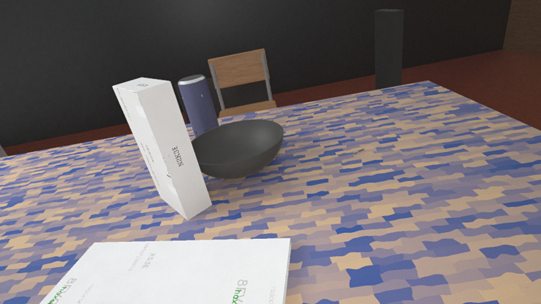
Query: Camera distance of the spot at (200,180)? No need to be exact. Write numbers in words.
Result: Three hundred seventy-four millimetres
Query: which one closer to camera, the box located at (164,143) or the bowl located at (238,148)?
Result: The box
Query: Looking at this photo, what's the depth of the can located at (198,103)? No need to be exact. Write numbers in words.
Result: Five hundred thirty-five millimetres
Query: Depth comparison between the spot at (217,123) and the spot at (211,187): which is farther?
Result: The spot at (217,123)
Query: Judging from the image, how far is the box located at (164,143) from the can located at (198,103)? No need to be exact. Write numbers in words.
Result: Two hundred twenty-one millimetres
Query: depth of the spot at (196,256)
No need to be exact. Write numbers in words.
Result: Three hundred four millimetres
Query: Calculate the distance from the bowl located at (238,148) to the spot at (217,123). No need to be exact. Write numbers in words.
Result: Eighty-nine millimetres
